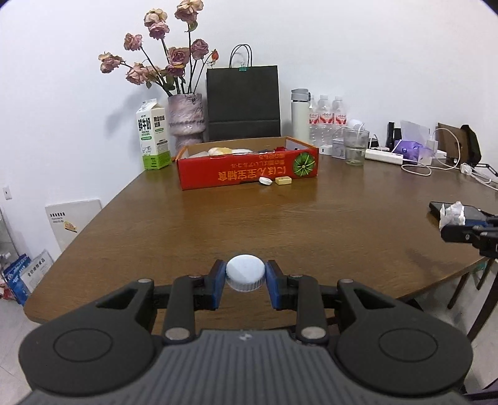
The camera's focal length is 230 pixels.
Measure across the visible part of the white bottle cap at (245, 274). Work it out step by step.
Actual size: about 2.5 cm
Opposite edges: (245, 254), (245, 292)
Size in pixels = 292 - 254 = 38 px
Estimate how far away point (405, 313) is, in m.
0.06
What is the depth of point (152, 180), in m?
0.61
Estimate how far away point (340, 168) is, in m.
0.63
